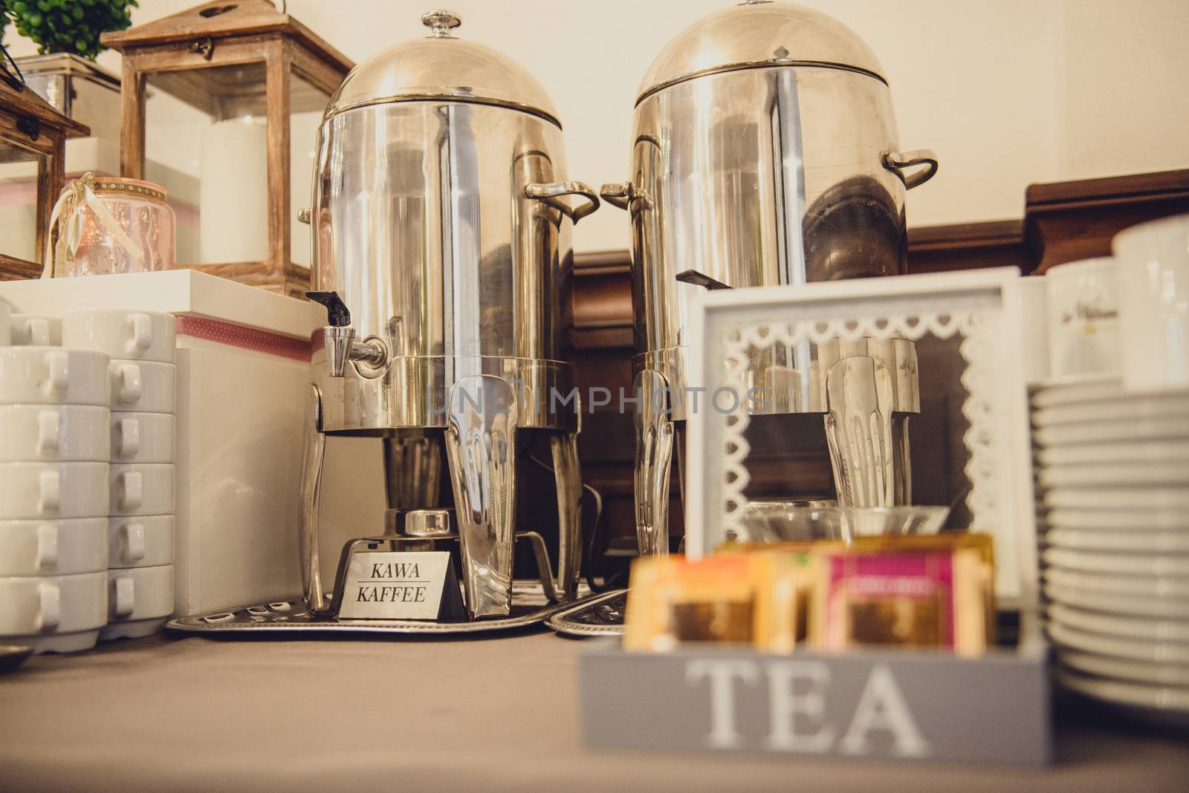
What is the depth value of the silver coffee urn located at (444, 301)?
[a] 0.6 m
[b] 1.2 m
[c] 0.3 m
[d] 2.4 m
b
which of the surface at (979, 167) and the surface at (53, 640) does the camera see from farther away
[a] the surface at (53, 640)
[b] the surface at (979, 167)
b
The urn domed lid located at (443, 75) is how far from the camera?
[a] 1.3 m
[b] 2.2 m
[c] 3.9 m
[d] 6.8 m
a
What's the camera's distance to the pink glass jar located at (112, 228)?
[a] 1.9 m
[b] 1.3 m
b
Estimate the distance from the camera to the surface at (810, 437).
[a] 1.3 m
[b] 0.5 m
[c] 0.8 m
a
Compute the depth of the surface at (381, 178) in camera coordinates.
[a] 1.3 m
[b] 2.5 m
a
